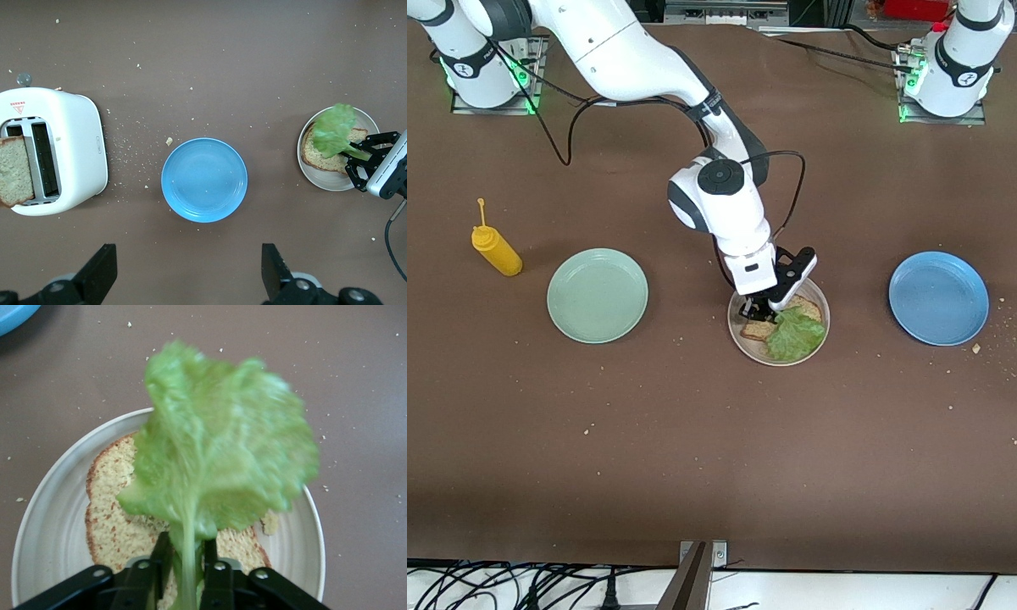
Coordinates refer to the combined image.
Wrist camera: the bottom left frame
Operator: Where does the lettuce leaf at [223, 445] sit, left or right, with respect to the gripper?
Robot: Right.
